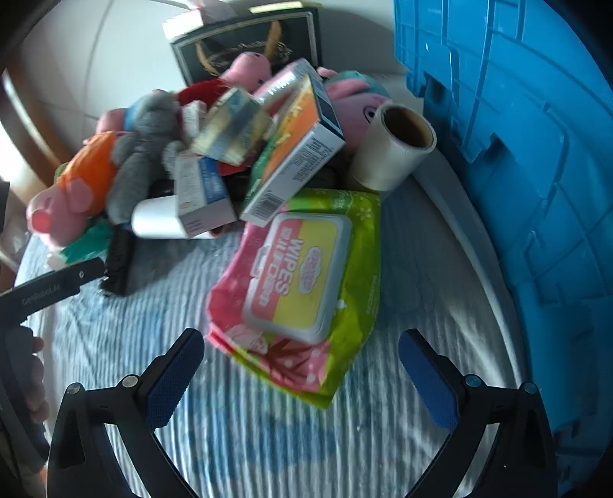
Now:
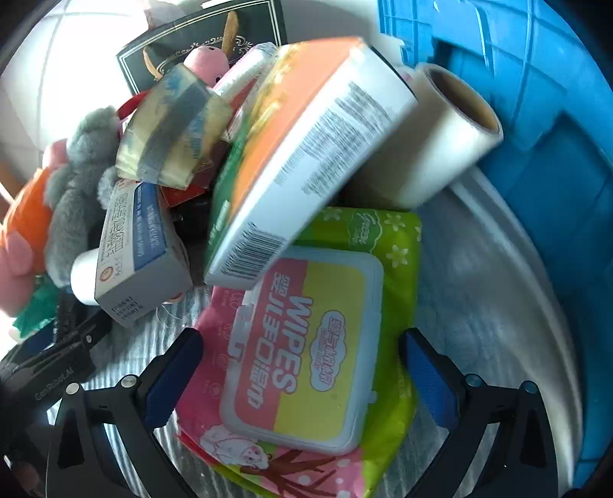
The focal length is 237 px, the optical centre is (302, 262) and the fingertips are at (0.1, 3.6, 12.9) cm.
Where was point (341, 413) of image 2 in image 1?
[315, 309]
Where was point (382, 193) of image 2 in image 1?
[358, 180]
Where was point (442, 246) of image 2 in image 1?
[401, 212]
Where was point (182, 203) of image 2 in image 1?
[233, 174]
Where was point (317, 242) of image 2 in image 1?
[311, 209]
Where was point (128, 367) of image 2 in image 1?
[168, 282]
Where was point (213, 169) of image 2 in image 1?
[254, 156]
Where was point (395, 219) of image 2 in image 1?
[362, 194]
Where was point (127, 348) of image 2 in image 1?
[168, 270]
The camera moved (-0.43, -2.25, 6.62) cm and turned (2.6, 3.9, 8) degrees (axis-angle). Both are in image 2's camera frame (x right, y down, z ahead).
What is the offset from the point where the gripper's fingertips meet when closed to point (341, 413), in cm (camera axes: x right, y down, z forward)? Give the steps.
In image 1: (315, 309)
Lens distortion: too large to triangulate
Estimated depth ~ 7.6 cm
Right of the camera ~ 1.5 cm
Down from the camera ~ 5.8 cm
Offset = (right, down, depth) - fingertips = (1.5, 5.8, 7.6) - (0.1, 3.6, 12.9) = (1.4, 2.2, -5.3) cm
Between the fingers? no
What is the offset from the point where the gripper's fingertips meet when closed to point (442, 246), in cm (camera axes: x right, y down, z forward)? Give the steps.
In image 1: (401, 212)
Lens distortion: too large to triangulate
Estimated depth ~ 14.0 cm
Right of the camera ~ 9.6 cm
Down from the camera ~ -1.1 cm
Offset = (right, down, depth) - fingertips = (9.6, -1.1, 14.0) - (0.1, 3.6, 12.9) = (9.5, -4.7, 1.1) cm
Between the fingers? no
